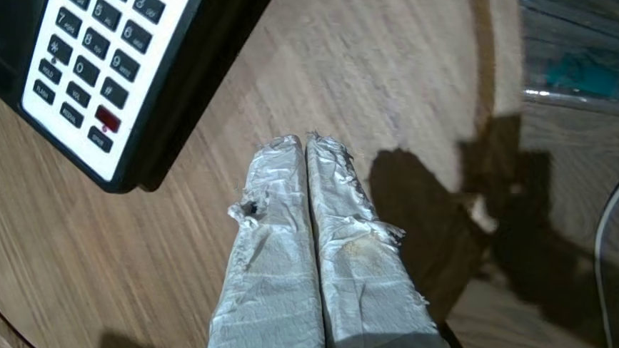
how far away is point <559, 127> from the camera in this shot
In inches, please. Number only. 28.9
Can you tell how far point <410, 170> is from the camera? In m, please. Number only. 0.215
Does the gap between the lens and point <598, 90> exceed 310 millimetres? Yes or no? yes
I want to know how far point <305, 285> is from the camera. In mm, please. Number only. 82
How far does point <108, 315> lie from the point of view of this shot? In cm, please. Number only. 27.6
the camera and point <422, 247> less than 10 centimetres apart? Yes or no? no
